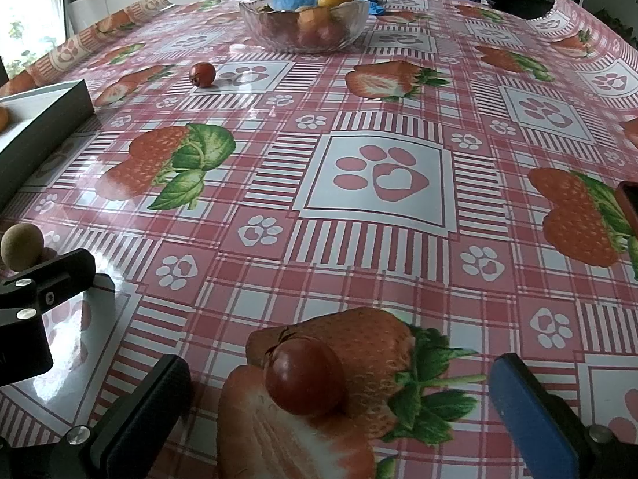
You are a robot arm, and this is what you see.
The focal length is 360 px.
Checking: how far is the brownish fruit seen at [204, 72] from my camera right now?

Measured from the camera, the brownish fruit seen at [204, 72] is 24.3 cm away.

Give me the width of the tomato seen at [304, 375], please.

The tomato seen at [304, 375] is roughly 2.3 cm across.

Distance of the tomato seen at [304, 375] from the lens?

In camera coordinates, the tomato seen at [304, 375] has a depth of 9.5 cm.

